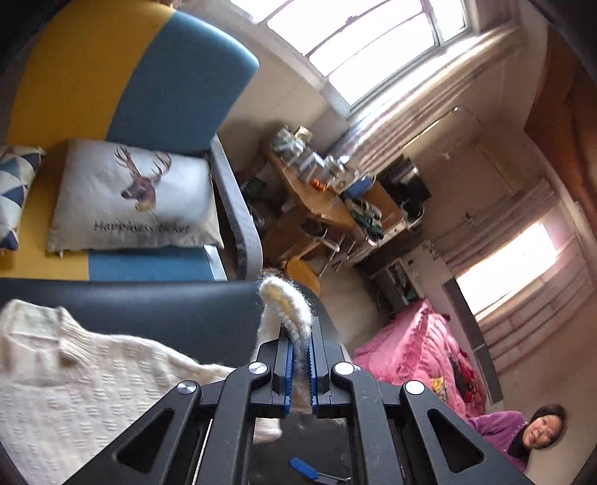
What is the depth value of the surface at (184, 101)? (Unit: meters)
Approximately 0.502 m.
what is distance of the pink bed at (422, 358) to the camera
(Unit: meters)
Maybe 1.020 m.
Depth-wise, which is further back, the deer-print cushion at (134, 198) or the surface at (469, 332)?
The surface at (469, 332) is further away.
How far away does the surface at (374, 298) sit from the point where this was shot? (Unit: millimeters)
The camera is 2467 mm from the surface at (374, 298).
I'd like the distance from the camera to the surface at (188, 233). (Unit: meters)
0.593 m or so.
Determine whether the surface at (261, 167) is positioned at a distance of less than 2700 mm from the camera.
Yep.
